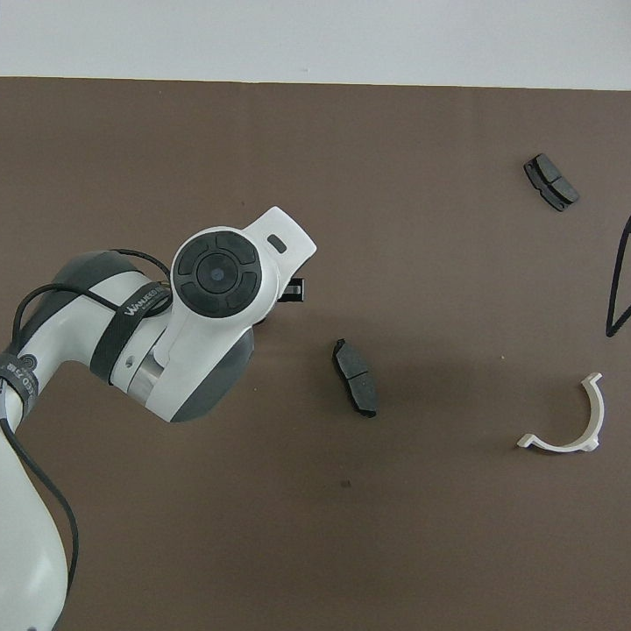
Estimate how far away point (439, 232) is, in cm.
89.7
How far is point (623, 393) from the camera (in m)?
0.866
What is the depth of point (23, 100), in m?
0.926
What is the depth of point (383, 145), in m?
0.923
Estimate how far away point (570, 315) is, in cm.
88.7
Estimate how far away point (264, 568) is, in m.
0.832
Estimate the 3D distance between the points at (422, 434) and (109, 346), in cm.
53.2
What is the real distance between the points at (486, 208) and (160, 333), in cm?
61.0
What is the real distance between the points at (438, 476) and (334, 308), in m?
0.281
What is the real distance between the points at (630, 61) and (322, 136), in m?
0.503
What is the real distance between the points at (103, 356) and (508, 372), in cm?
62.2
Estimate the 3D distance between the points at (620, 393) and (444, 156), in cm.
43.0
